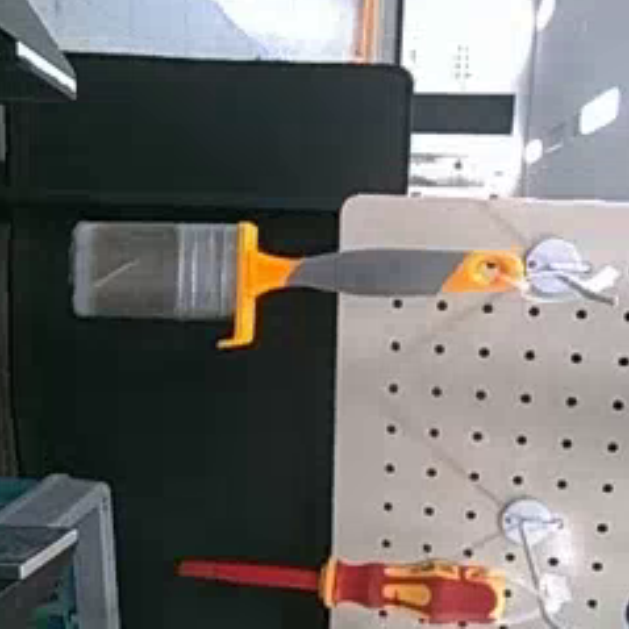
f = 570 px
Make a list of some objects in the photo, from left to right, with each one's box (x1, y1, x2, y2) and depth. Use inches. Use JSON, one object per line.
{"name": "black panel", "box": [8, 58, 411, 629], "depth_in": 17.2}
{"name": "red yellow screwdriver", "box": [179, 558, 505, 624], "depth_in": 12.0}

